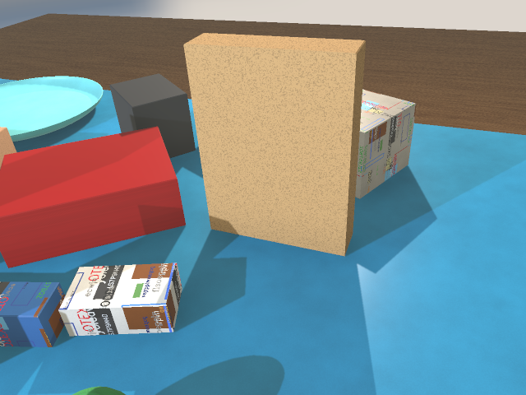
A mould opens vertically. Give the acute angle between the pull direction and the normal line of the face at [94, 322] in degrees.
90
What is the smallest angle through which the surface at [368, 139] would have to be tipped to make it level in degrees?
90
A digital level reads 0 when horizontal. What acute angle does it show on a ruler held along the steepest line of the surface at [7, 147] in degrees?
90
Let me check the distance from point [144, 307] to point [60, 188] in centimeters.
15.7
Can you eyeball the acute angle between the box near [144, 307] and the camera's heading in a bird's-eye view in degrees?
88
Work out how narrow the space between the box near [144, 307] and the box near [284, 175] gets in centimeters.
7.8
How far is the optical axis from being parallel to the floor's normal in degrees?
56
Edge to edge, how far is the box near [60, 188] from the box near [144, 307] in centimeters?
5.9
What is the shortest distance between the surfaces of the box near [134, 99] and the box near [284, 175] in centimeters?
13.8
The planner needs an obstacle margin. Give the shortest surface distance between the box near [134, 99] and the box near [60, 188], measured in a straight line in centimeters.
1.3
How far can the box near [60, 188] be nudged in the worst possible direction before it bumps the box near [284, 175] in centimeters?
2.6
